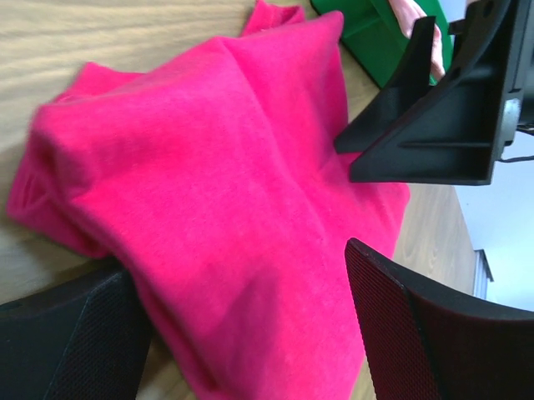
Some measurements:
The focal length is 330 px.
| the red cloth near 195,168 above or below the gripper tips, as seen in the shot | above |
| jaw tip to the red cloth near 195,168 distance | 43 millimeters |
